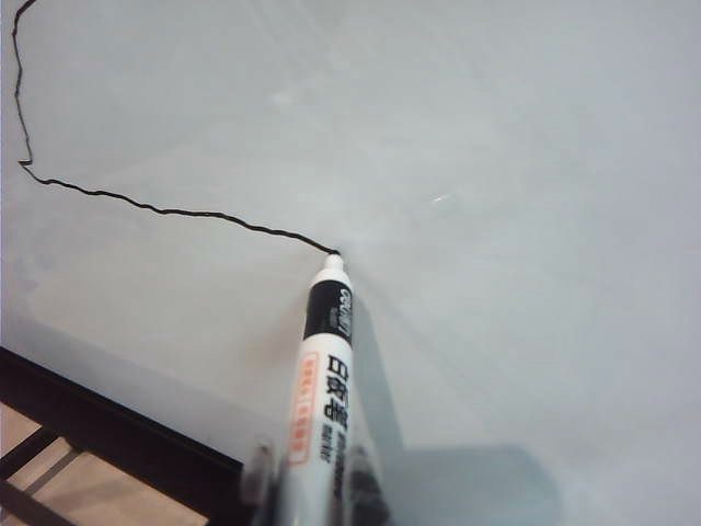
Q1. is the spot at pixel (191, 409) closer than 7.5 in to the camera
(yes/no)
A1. No.

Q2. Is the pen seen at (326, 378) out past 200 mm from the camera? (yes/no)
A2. No.

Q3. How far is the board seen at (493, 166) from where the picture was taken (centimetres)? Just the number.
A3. 14.3

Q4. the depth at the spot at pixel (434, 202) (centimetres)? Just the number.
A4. 15.8

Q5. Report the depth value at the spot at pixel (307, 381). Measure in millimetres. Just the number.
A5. 111

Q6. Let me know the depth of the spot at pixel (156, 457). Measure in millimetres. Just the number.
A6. 337

